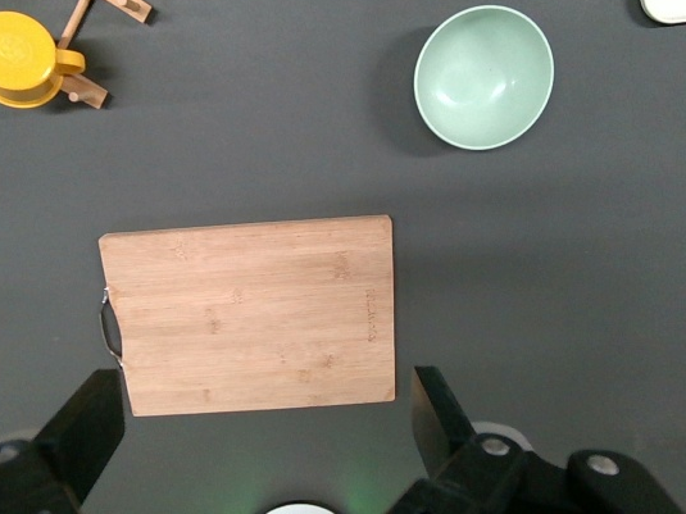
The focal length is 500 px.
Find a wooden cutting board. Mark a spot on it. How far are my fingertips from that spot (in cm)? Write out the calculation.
Where the fingertips would meet: at (268, 399), depth: about 16.4 cm
Wooden cutting board: at (251, 315), depth: about 58.3 cm
Ahead = object depth - fingertip depth = 58.3 - 16.4 = 41.9 cm
Right of the fingertips: about -4.6 cm
Down from the fingertips: about 6.0 cm
Total distance = sqrt(ahead^2 + right^2 + down^2) = sqrt(41.9^2 + (-4.6)^2 + 6.0^2) = 42.6 cm
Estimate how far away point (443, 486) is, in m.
0.09
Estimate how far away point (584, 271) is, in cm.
58.4
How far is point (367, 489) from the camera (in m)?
0.66
